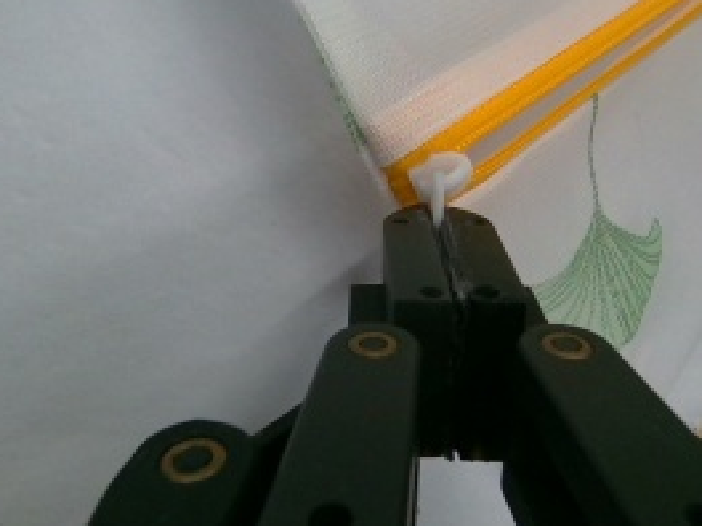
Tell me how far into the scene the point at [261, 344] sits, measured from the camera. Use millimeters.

Approximately 121 mm.

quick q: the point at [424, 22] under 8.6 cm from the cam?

No

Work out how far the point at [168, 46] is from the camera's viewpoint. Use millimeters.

It's roughly 119 mm from the lens.

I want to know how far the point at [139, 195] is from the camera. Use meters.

Looks like 0.114 m.

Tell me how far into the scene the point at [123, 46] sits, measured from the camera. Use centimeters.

The point at [123, 46] sits about 11.5 cm away.

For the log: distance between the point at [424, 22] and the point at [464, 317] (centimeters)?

I'd say 9.0 cm.

